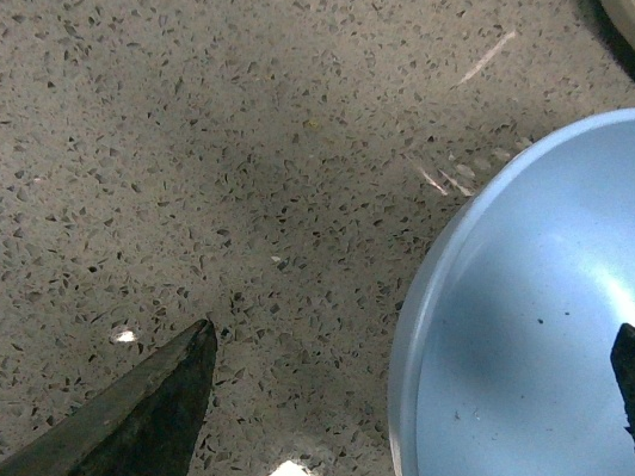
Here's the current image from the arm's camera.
Is the blue bowl at (612, 224) less than 40 millimeters from the gripper's fingertips? Reply YES or NO.
=> NO.
